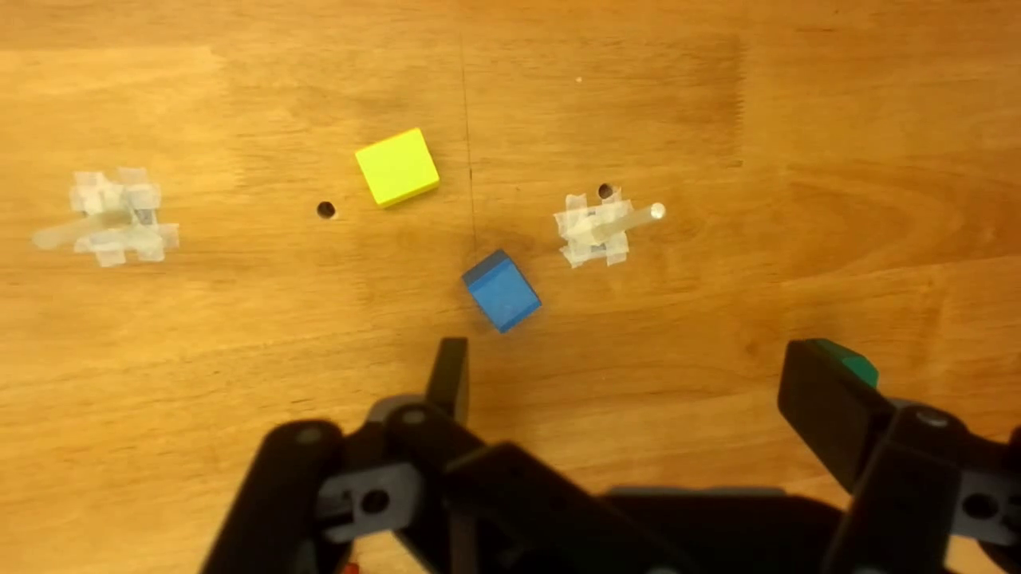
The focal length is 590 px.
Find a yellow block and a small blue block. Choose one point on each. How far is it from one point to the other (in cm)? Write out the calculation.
Yellow block: pixel (395, 160), depth ≈ 29.0 cm
Small blue block: pixel (501, 292), depth ≈ 31.7 cm
Difference in the image plane ≈ 8.3 cm
Depth difference = 31.7 - 29.0 = 2.7 cm
Distance = √(difference in the image plane² + depth difference²) = √(8.3² + 2.7²) = 8.7 cm
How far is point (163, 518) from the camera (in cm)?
34.0
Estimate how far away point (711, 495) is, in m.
0.09
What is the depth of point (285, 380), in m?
0.34
